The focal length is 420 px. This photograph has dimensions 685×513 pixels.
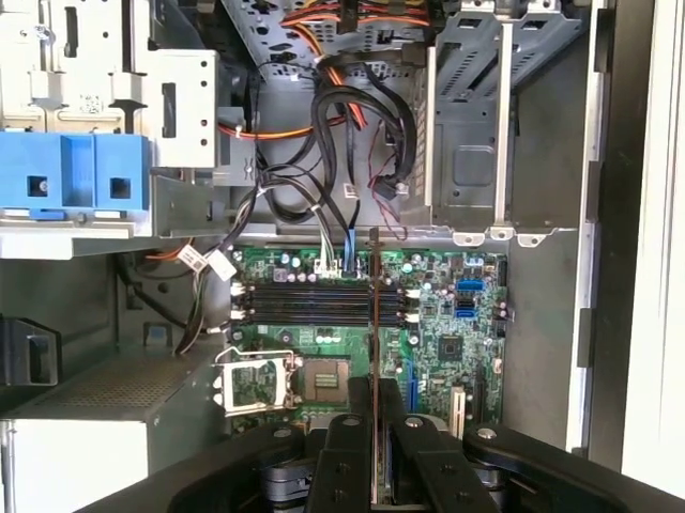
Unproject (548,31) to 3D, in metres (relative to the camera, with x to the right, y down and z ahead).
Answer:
(0.117, -0.130, 0.237)

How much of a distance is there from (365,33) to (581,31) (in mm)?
131

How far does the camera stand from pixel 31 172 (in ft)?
0.706

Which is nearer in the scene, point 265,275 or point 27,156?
point 27,156

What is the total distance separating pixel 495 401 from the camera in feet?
1.251

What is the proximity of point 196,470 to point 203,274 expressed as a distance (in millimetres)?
288

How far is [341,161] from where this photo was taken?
0.370 m

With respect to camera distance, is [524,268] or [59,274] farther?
[524,268]

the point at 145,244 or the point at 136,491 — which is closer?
the point at 136,491

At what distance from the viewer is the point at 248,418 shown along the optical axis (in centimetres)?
38.6

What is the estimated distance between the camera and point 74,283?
319 mm

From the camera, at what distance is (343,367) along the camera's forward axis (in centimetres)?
37.8

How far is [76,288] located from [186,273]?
0.087m

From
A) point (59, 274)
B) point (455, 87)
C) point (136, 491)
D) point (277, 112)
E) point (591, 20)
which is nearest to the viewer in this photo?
point (136, 491)

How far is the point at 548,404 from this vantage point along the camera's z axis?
0.990 feet

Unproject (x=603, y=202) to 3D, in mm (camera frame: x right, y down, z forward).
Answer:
(132, -30, 213)

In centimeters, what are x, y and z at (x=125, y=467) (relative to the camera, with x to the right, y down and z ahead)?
(-12.5, 11.9, 24.1)

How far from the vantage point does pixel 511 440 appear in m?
0.107

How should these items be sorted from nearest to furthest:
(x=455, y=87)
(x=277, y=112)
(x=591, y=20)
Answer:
(x=591, y=20)
(x=455, y=87)
(x=277, y=112)

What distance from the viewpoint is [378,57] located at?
240 mm

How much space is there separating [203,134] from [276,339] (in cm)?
20.9

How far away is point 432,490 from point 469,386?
32.1 cm

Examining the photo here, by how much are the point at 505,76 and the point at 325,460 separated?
215mm
